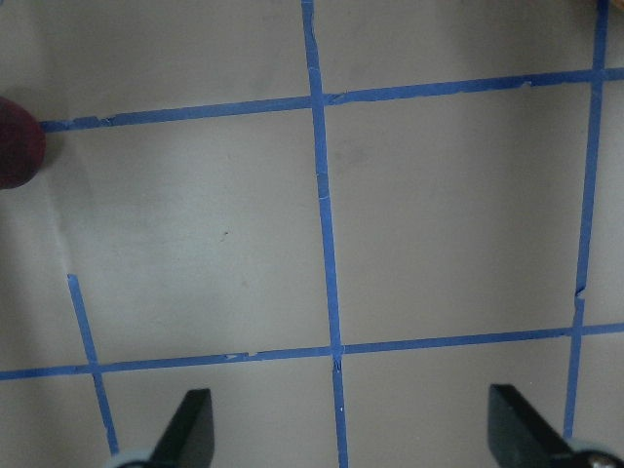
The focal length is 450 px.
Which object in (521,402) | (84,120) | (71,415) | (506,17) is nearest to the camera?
(521,402)

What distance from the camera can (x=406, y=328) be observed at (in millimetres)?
443

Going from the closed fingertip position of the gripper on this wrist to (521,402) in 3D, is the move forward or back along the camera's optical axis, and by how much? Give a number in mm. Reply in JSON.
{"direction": "back", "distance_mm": 30}

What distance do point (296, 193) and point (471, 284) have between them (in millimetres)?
186

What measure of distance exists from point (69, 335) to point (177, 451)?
399 mm

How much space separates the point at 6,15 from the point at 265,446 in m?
0.466

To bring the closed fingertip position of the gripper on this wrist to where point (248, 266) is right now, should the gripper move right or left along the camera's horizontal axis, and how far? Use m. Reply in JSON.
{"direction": "left", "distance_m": 0.074}

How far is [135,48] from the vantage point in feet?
1.219

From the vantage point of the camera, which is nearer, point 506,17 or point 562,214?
point 506,17

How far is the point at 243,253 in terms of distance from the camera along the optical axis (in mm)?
422

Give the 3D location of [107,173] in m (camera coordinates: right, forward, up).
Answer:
(-0.182, 0.401, 0.054)

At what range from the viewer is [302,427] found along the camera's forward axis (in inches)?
18.77

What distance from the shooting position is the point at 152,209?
0.410m

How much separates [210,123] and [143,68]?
0.068 metres

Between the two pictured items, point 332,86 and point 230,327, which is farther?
point 230,327

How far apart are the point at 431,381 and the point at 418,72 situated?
0.977 ft

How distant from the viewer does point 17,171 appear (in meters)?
0.355

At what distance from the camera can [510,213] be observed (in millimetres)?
410

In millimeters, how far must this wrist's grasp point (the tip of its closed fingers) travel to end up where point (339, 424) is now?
346

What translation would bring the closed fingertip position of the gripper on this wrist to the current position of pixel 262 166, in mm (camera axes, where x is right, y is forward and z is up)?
(-57, 238, 117)

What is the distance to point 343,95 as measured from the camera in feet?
1.250

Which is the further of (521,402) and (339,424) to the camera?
(339,424)

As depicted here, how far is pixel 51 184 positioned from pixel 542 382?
0.510m

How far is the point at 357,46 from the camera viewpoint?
370 mm

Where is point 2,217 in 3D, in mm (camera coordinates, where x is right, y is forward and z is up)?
(-285, 413, 15)

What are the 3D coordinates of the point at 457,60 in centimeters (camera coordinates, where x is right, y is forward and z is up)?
(11.8, 37.3, 14.3)

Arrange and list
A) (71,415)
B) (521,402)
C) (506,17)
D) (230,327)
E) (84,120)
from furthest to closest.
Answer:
(71,415) > (230,327) > (84,120) > (506,17) > (521,402)
